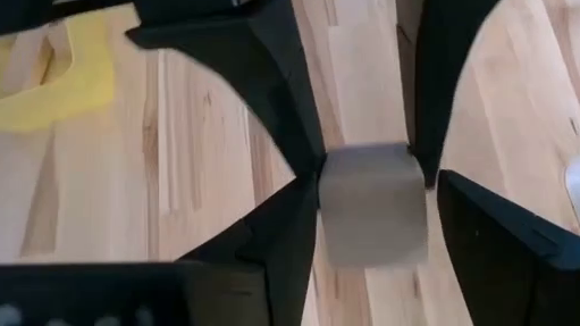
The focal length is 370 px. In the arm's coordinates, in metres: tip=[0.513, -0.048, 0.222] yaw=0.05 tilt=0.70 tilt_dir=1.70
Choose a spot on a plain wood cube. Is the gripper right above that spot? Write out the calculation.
Plain wood cube: pixel (373, 211)
Where the gripper would land: (374, 230)
Offset right in the picture ~ -0.002 m
Offset up in the picture ~ -0.007 m (as if seen from straight overhead; perspective puts the point's pixel above the landing spot)
Picture right, in the arm's axes = (cos(yaw), sin(yaw)) = (cos(0.05), sin(0.05)) = (0.999, 0.050)
Picture up, in the arm's axes = (-sin(yaw), cos(yaw)) = (-0.050, 0.999)
Move = offset right * picture right + offset up * picture up = -0.002 * (0.999, 0.050) + (-0.007) * (-0.050, 0.999) = (-0.002, -0.007) m
New position = tip + move = (0.513, -0.048) + (-0.002, -0.007) = (0.511, -0.055) m
Length of the move = sqrt((-0.002)**2 + (-0.007)**2) = 0.007 m
Lined up (within 0.02 m)? 0.007 < 0.02, so yes
